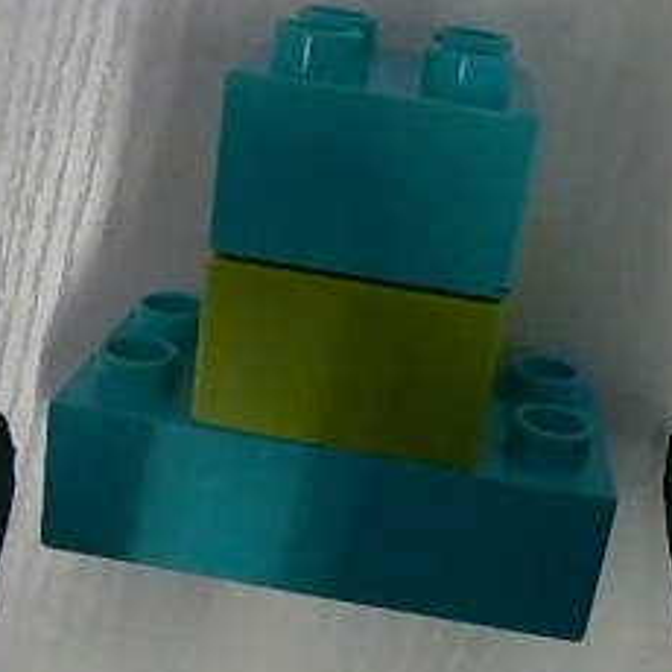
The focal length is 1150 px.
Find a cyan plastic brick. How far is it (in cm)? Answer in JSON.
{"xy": [495, 544], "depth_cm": 12.6}
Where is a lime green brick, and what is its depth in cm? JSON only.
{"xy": [328, 360], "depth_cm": 12.1}
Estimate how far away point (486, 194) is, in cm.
11.4
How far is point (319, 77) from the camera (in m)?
0.113
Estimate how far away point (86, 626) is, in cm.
17.1
